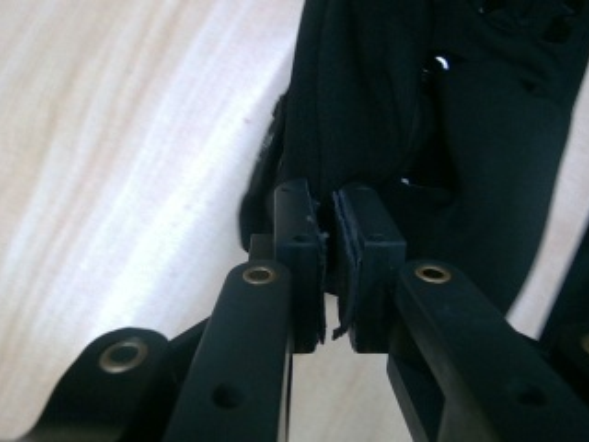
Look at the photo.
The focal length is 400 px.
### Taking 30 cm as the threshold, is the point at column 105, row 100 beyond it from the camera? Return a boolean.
false

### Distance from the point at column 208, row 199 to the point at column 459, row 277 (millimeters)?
around 141 mm

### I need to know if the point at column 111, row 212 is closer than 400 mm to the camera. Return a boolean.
true

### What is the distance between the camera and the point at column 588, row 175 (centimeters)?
around 17.6 cm

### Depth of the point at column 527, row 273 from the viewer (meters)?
around 0.168 m

